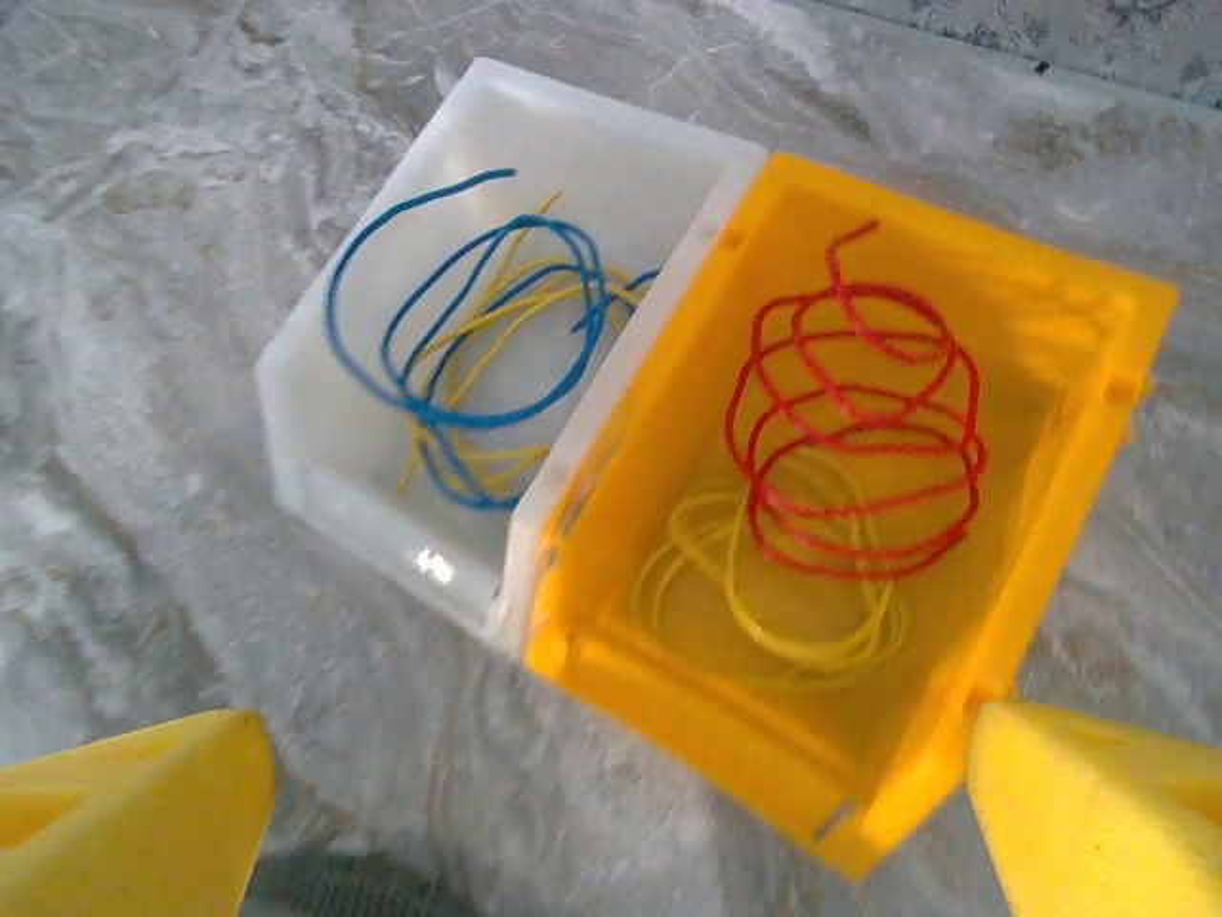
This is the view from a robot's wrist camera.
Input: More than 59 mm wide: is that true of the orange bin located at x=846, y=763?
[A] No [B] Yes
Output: B
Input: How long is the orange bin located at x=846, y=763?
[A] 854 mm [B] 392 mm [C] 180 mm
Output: C
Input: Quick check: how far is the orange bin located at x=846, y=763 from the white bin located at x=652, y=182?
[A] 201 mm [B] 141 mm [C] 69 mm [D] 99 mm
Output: A
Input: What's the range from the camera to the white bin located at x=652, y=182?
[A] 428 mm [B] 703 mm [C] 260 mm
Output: C
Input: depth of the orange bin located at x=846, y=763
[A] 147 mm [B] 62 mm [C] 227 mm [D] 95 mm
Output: C
